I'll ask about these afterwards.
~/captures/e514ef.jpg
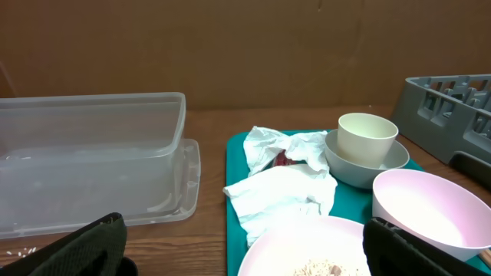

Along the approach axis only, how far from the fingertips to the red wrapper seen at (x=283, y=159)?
Looks like 27cm.
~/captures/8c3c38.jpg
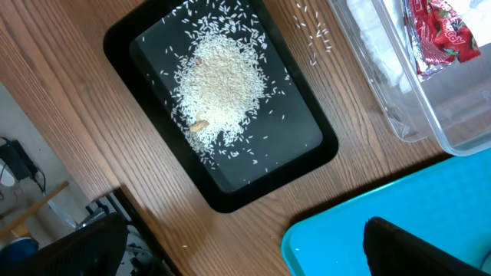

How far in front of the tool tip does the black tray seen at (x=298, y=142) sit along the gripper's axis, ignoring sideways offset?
24cm ahead.
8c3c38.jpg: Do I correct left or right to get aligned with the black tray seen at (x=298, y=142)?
From what I can see, right.
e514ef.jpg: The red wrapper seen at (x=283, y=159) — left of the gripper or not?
No
